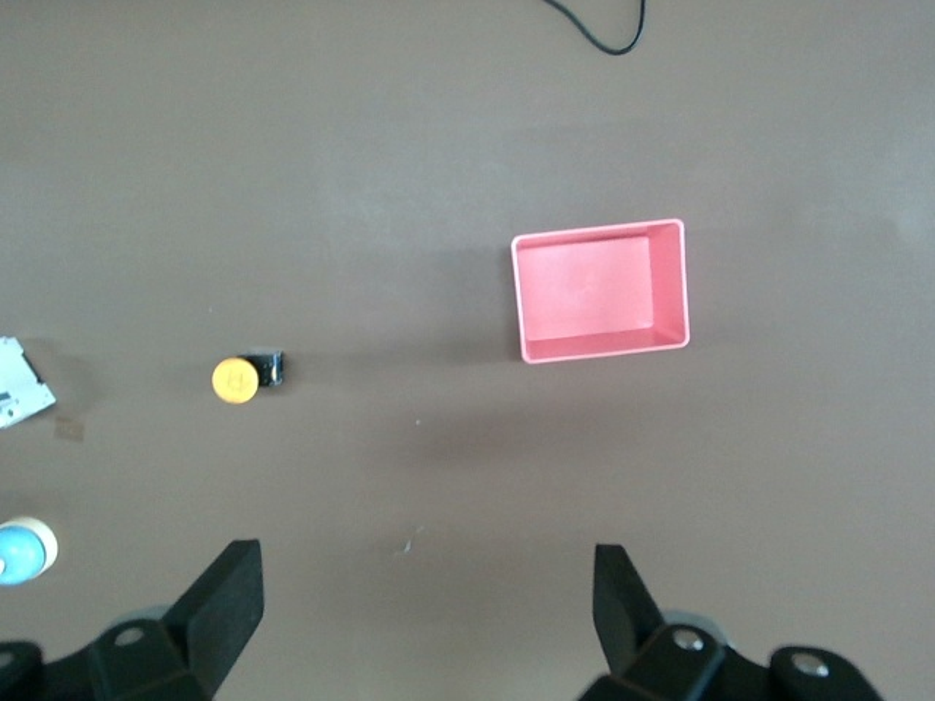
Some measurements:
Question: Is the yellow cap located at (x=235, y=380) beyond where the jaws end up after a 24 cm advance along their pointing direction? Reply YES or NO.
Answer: YES.

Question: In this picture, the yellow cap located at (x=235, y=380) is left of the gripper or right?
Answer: Left, that's it.

